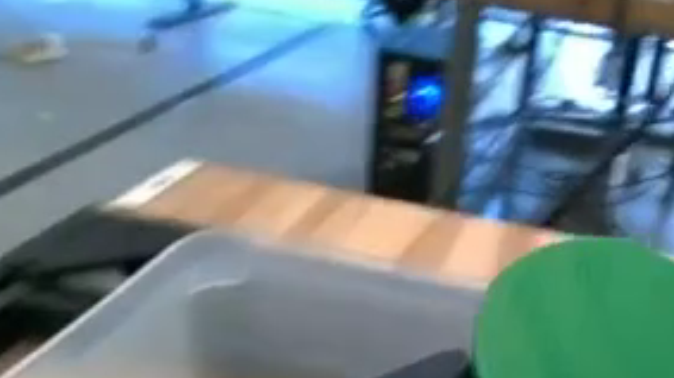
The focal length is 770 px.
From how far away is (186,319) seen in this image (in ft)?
0.852

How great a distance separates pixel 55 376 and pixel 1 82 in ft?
11.196

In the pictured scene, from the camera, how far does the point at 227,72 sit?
3.679 m

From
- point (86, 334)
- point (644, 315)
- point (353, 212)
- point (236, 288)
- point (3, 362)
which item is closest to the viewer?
point (644, 315)

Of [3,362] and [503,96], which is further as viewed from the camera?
[503,96]

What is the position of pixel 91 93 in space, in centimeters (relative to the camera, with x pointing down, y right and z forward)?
(-35.6, -91.1, 327.2)

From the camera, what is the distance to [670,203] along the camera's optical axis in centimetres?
230.4

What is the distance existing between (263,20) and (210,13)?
28.0cm

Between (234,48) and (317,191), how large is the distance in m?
3.616

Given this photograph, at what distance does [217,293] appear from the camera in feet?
0.877

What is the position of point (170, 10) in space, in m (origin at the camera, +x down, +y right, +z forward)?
(-0.927, -0.836, 4.422)

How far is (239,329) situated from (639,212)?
2187mm

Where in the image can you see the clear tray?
(215, 355)

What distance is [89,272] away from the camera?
333 mm

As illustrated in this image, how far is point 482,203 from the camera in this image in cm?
216.1

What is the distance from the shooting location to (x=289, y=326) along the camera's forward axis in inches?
10.62

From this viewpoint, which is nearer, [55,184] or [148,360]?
[148,360]

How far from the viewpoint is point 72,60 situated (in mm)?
3649
